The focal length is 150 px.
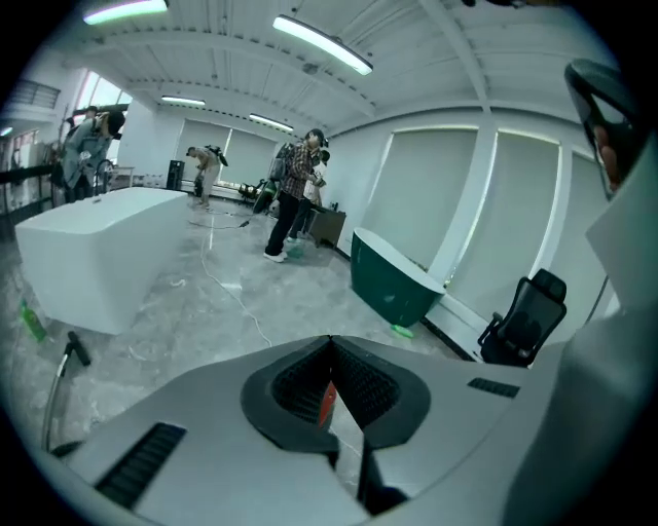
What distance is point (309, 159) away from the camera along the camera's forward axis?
1476 mm

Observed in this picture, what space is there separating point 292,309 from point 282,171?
1.361 meters

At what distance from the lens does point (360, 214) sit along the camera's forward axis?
2.827 metres

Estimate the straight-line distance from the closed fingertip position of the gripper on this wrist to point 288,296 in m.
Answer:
1.341

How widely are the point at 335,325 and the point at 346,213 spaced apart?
2.439 metres

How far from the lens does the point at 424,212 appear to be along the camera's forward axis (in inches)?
76.61

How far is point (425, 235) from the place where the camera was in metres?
1.935

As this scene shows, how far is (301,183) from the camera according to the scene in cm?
157.0

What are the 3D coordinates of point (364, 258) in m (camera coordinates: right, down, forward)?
(0.386, -0.045, 1.668)

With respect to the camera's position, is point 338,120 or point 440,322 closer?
point 440,322

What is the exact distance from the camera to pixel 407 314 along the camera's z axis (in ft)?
4.542

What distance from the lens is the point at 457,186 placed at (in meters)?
1.553

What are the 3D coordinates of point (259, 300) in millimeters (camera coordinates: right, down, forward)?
(-559, 308, 1178)

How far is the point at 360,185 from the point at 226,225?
2.638m

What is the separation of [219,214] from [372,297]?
140.16 inches

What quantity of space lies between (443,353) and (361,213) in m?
2.504

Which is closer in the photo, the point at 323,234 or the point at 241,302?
the point at 241,302

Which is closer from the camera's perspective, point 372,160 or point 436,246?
point 436,246

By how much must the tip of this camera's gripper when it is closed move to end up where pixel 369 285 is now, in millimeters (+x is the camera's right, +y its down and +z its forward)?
(435, 194, 1548)

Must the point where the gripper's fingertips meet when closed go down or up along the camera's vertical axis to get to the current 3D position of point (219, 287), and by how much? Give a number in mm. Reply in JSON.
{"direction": "down", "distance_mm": 150}

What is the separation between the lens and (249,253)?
185.0 centimetres

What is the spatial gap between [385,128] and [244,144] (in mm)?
4331

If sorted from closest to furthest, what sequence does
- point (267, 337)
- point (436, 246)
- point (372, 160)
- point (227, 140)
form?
1. point (267, 337)
2. point (436, 246)
3. point (372, 160)
4. point (227, 140)

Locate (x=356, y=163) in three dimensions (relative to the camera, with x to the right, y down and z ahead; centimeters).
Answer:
(57.7, -209.4, 295.4)

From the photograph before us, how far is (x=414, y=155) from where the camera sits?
1.992m

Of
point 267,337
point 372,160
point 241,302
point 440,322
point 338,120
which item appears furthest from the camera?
point 338,120

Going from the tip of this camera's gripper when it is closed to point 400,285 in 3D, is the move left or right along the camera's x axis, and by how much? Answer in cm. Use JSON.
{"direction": "right", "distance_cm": 65.1}
